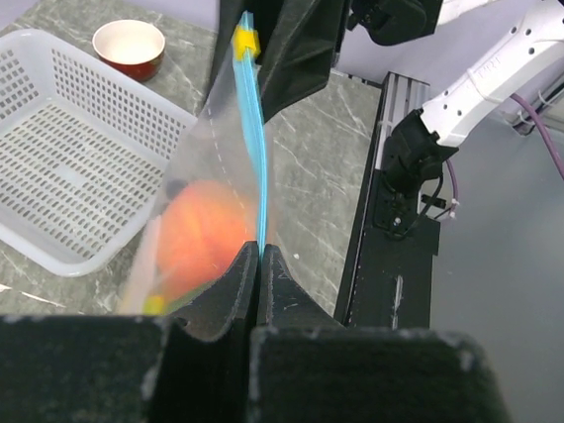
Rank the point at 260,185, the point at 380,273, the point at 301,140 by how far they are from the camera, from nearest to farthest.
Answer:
the point at 260,185
the point at 380,273
the point at 301,140

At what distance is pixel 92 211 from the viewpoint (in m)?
0.543

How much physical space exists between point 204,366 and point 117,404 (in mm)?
17

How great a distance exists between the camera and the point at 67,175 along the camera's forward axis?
22.16 inches

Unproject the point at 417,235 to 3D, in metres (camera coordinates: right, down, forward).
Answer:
(0.218, 0.038, 0.625)

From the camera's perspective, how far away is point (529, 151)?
782mm

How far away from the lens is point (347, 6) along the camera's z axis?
0.698 ft

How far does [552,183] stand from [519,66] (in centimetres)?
41.5

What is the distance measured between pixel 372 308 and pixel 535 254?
12.73 inches

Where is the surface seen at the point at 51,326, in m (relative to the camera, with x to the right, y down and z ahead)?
(-0.020, 0.010, 0.033)

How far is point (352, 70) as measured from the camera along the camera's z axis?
844 mm

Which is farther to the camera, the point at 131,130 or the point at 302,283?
the point at 131,130

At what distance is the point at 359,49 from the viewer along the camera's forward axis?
2.618 feet

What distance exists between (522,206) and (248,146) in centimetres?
70.3

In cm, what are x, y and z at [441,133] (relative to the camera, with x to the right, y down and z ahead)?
(21.6, -10.6, 52.0)

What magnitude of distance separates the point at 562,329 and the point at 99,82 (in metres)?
0.789

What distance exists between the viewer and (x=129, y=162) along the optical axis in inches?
23.36

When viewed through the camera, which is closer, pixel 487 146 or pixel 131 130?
pixel 131 130

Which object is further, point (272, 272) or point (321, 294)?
point (321, 294)

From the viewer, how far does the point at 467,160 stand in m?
0.733

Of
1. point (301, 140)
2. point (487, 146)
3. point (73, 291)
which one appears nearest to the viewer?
point (73, 291)

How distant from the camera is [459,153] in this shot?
0.740 meters

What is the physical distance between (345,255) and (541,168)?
0.477 m
